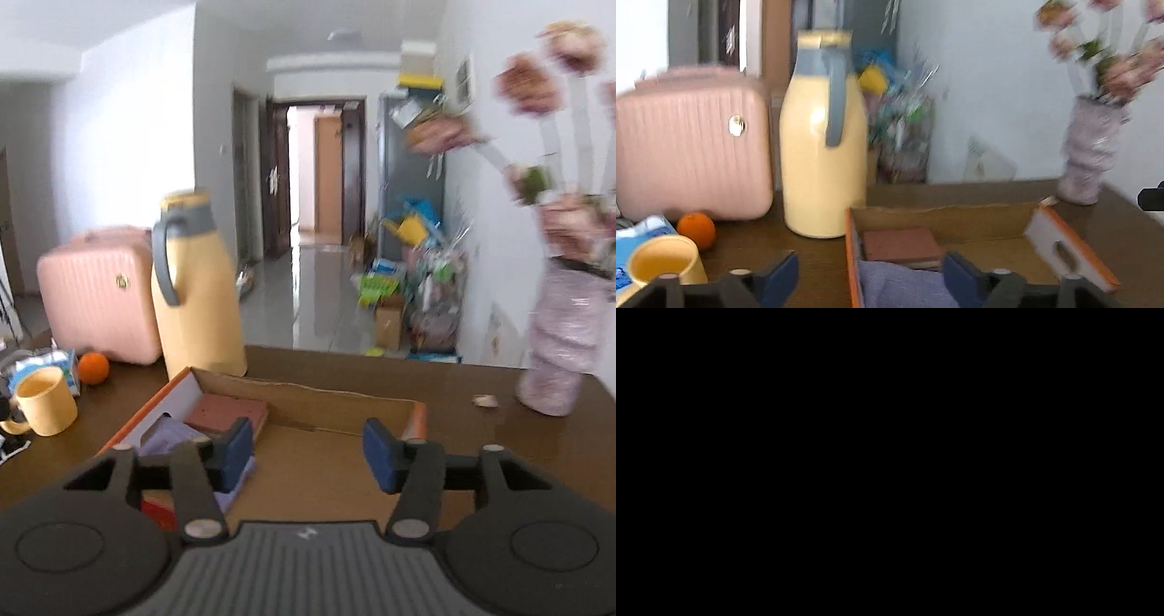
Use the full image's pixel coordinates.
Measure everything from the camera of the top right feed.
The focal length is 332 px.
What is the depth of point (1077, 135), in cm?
63.7
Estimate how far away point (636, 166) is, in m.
0.44
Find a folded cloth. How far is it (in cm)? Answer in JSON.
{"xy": [905, 292], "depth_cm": 36.7}
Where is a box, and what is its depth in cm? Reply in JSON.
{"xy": [1068, 252], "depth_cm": 42.4}
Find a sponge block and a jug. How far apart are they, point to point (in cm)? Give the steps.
Sponge block: at (901, 245), depth: about 46.5 cm
Jug: at (822, 144), depth: about 46.1 cm
Difference in the image plane: about 18.1 cm
Depth difference = 46.5 - 46.1 = 0.4 cm
Distance = sqrt(difference in the image plane^2 + depth difference^2) = sqrt(18.1^2 + 0.4^2) = 18.1 cm
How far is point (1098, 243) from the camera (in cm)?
52.3
